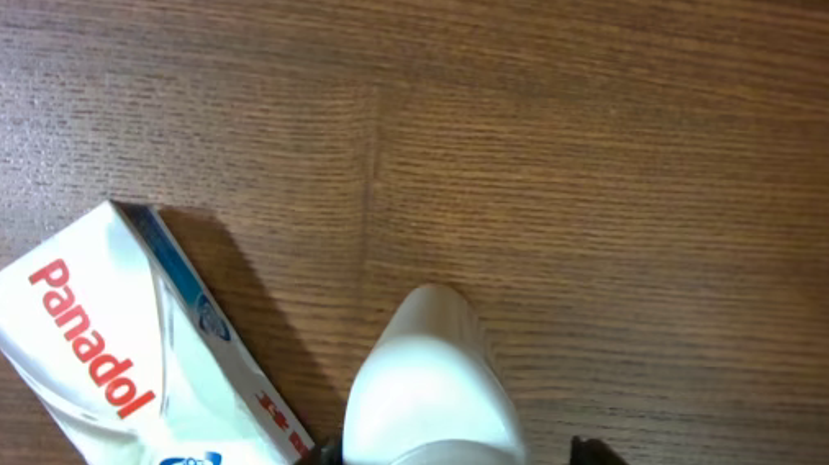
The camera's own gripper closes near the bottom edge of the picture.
Input: Is the Panadol box at (120, 385) beyond where the jaws end up after a 3 centimeters advance along their pointing direction?
Output: Yep.
Input: how much to nudge the hand left or right for the Panadol box at (120, 385)
A rough figure will do.
Output: From here, 10 centimeters to the left.
Input: What's the fingertip-to-target distance if the target is the white cap at (438, 416)? A rough figure will do.
Output: About 2 centimeters.
